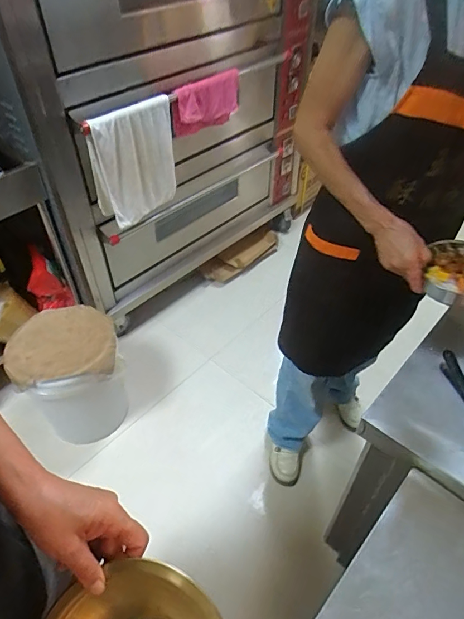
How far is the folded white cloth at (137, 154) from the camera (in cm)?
135.8
